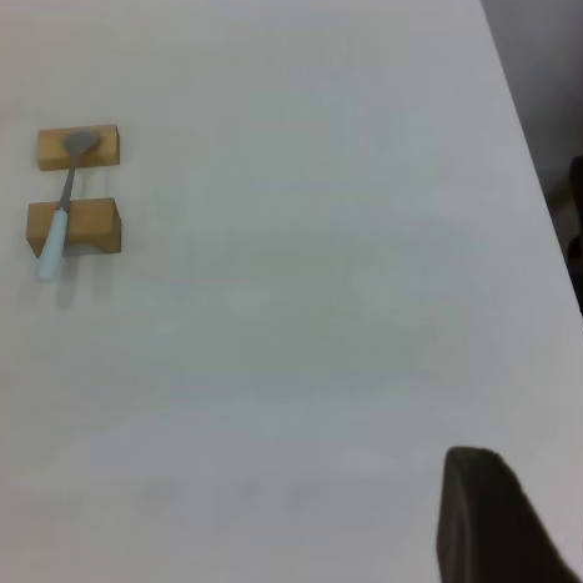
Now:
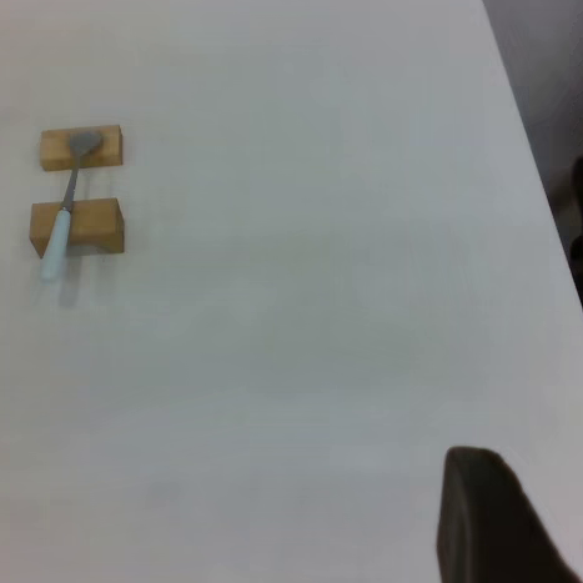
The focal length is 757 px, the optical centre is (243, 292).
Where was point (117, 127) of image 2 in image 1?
[115, 127]
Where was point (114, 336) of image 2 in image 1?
[111, 336]
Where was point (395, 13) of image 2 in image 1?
[393, 12]
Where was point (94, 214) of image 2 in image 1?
[91, 213]
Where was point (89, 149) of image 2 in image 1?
[86, 148]
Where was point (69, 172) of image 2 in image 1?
[66, 172]
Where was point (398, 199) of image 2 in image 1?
[396, 199]
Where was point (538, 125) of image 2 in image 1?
[536, 125]
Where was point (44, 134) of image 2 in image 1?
[40, 133]
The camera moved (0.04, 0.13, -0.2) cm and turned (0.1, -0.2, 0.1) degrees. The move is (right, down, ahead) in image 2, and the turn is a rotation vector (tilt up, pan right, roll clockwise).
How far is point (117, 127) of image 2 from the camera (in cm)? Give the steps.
In image 1: (115, 127)
Lens distortion: small
With the camera's turn undone = (115, 127) rotated by (-0.1, 0.2, -0.1) degrees = (117, 129)
Disparity in y = 129 - 127 = 2 px, too small to triangulate
Depth by eye ≈ 59.5 cm
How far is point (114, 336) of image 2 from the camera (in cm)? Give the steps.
In image 1: (111, 336)
Lens distortion: small
With the camera's turn undone = (111, 336) rotated by (-0.1, 0.2, -0.1) degrees = (114, 338)
Disparity in y = 338 - 336 = 2 px, too small to triangulate
Depth by eye ≈ 51.8 cm
